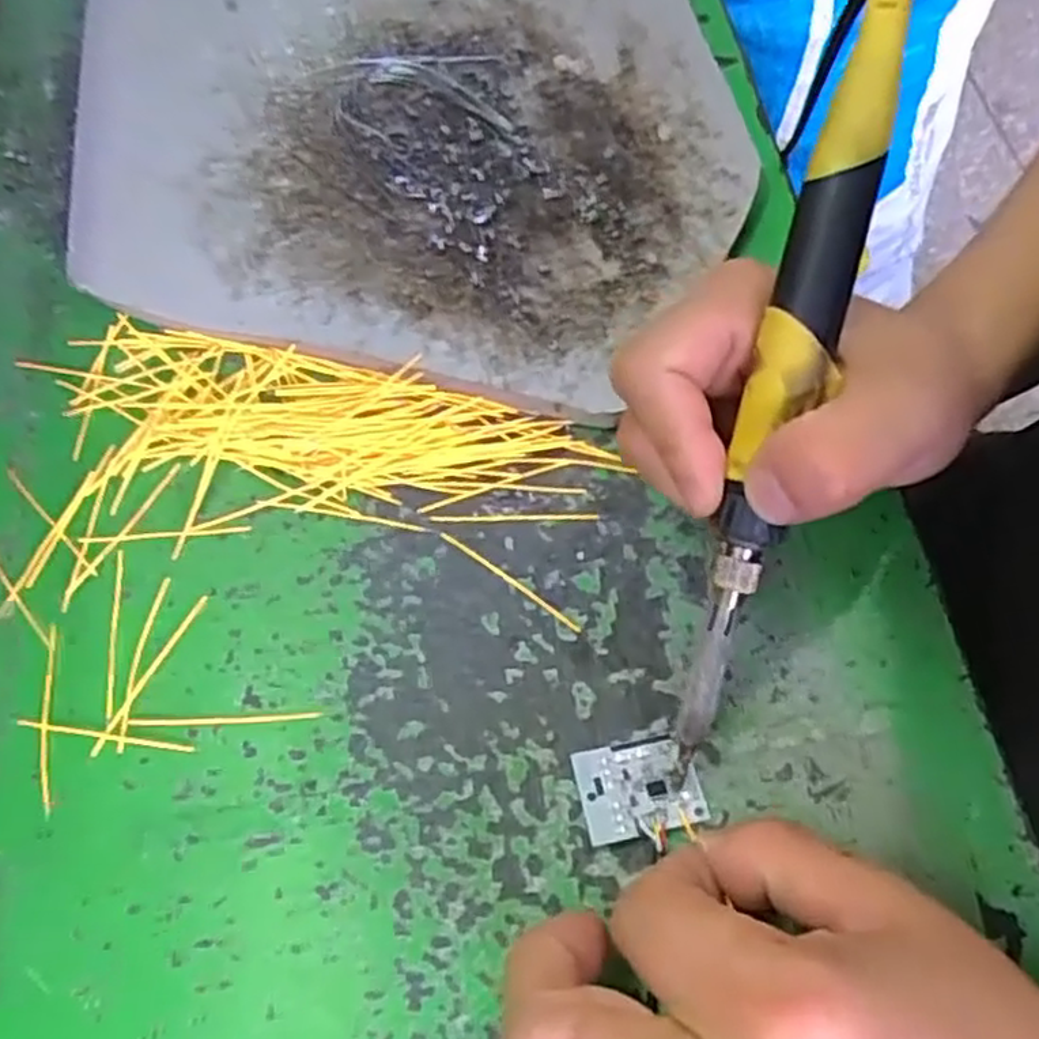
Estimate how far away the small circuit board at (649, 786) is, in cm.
24.2
